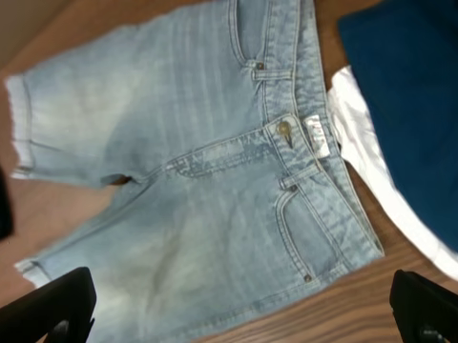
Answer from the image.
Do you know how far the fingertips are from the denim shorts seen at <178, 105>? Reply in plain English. The denim shorts seen at <178, 105> lies roughly 38.7 centimetres from the fingertips.
